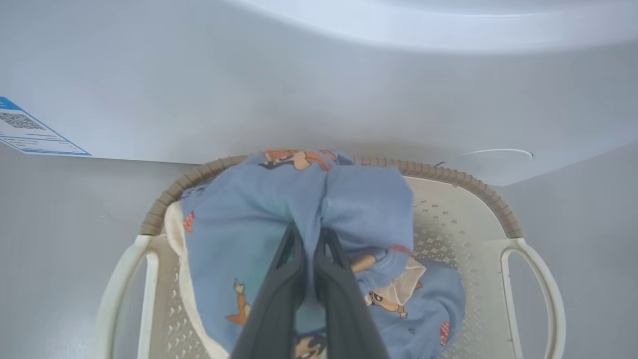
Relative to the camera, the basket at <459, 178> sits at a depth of 22 centimetres.
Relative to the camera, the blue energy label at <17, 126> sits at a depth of 18 centimetres.
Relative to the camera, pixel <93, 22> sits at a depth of 10 centimetres.
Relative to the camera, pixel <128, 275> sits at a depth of 15 centimetres.
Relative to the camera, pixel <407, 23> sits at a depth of 12 centimetres.
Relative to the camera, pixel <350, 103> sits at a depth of 17 centimetres.
